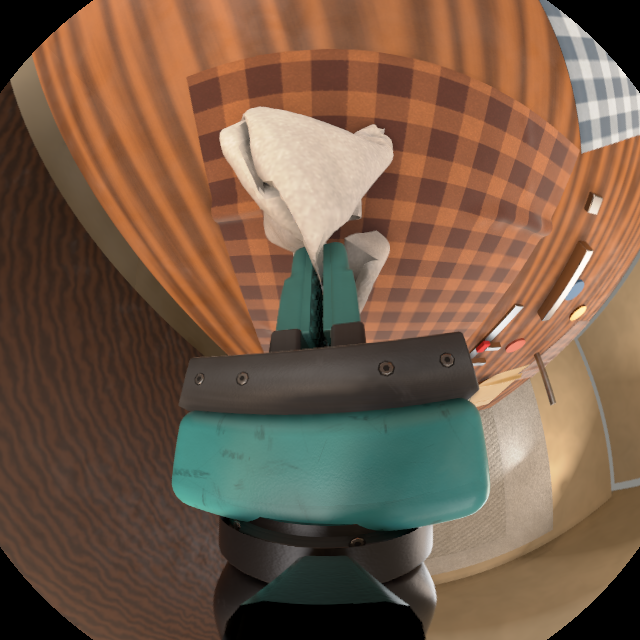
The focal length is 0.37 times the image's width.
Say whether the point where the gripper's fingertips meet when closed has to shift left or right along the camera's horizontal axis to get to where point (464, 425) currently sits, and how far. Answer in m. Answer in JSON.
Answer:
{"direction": "right", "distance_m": 0.033}

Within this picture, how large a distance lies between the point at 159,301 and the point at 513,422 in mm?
2785

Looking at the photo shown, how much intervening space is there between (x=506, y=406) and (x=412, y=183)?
252.9 cm

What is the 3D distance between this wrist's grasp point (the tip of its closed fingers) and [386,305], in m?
0.22

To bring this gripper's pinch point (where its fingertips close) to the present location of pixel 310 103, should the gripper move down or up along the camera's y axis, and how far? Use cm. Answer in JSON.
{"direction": "up", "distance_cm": 13.9}

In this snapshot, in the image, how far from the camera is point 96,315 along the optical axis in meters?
0.28

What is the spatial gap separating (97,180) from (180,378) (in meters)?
0.46

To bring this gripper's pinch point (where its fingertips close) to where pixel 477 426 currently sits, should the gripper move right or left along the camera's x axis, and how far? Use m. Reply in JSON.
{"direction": "right", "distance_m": 0.037}

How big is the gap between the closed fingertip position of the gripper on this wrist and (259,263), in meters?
0.16

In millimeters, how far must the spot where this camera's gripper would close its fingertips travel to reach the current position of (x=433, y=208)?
157

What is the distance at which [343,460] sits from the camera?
4.9 centimetres

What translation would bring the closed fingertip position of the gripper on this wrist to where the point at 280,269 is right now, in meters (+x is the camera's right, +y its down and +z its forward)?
(-0.050, -0.033, 0.144)

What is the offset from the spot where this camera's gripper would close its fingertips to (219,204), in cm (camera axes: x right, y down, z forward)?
(-10.0, -8.4, 6.6)

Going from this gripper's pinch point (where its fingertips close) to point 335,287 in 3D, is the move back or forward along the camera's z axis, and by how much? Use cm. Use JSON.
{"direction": "back", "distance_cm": 3.6}

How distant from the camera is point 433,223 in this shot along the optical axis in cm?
21.4

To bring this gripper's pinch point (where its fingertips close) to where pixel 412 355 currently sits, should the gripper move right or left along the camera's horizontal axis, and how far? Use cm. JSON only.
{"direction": "right", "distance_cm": 2.3}

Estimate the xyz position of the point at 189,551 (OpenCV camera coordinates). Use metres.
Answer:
(-0.314, 0.557, 0.307)

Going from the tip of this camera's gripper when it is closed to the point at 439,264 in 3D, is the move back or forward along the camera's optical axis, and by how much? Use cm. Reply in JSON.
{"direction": "forward", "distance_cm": 13.0}

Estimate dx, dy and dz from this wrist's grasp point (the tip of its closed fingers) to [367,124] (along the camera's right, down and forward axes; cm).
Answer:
(3.5, -12.9, 1.2)

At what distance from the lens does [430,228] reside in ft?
0.72
